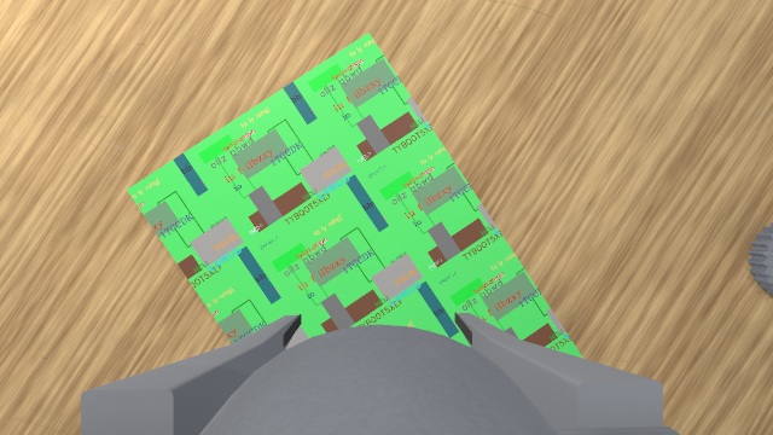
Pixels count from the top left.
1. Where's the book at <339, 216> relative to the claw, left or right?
left
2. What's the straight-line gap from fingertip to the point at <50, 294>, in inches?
8.2
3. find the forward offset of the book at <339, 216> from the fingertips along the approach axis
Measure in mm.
32
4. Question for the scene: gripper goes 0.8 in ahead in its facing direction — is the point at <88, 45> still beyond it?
yep
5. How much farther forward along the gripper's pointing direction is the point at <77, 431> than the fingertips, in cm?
4.9
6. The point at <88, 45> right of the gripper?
nope
